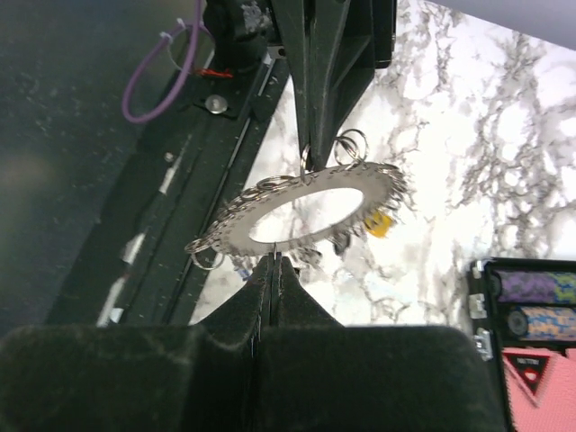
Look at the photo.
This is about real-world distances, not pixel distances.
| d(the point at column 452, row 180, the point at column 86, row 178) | 0.50 m. |
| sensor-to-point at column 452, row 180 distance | 0.50 m. |
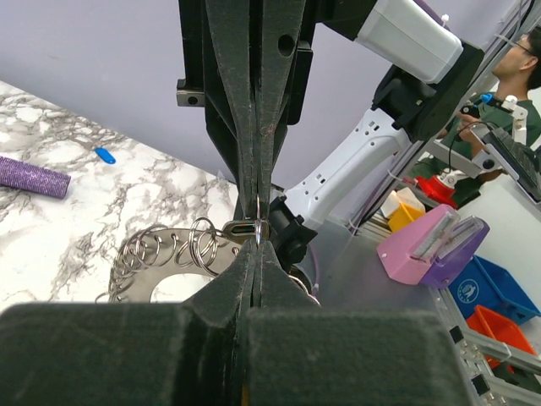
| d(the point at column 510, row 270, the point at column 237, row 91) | 2.63 m. |
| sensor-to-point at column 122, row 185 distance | 0.60 m. |
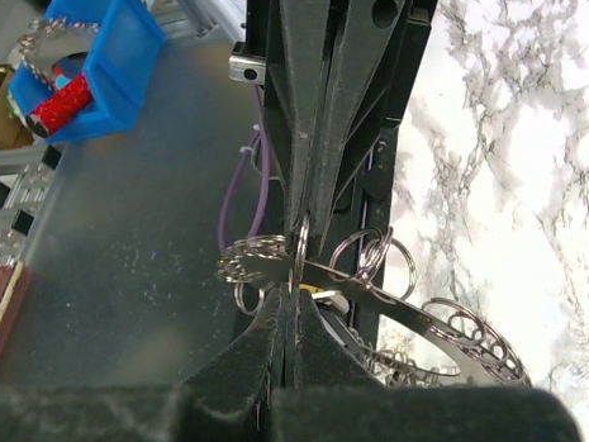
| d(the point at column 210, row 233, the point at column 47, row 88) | 0.38 m. |
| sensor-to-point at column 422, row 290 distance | 0.47 m. |
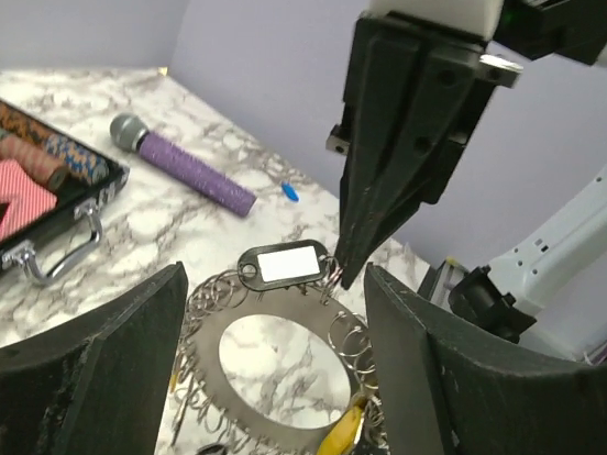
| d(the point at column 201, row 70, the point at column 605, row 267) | 0.86 m. |
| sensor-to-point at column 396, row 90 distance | 0.20 m. |
